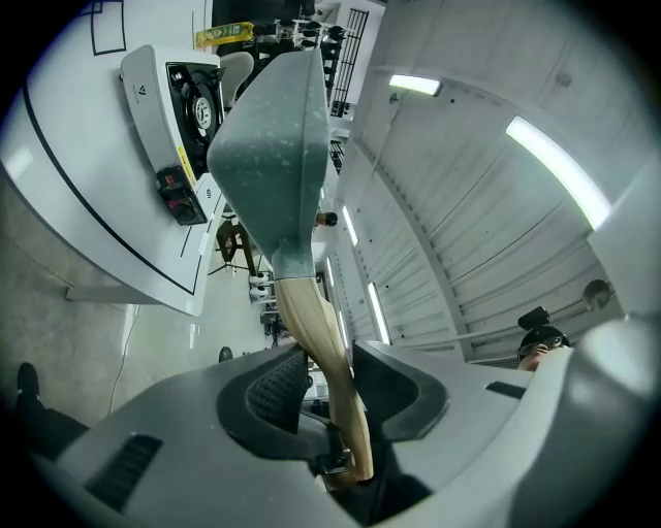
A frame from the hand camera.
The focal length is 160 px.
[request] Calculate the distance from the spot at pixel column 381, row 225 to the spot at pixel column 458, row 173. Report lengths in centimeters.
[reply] Roughly 182.5 centimeters.
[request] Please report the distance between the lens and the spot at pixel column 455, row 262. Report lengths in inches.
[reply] Roughly 62.4 inches.
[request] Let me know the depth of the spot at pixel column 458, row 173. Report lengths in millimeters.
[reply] Roughly 1358 millimeters.
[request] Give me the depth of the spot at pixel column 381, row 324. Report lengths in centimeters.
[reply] Roughly 261.3 centimeters.
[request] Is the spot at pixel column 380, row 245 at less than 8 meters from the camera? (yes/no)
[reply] Yes.
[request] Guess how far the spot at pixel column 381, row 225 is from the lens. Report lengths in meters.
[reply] Roughly 3.120 meters.
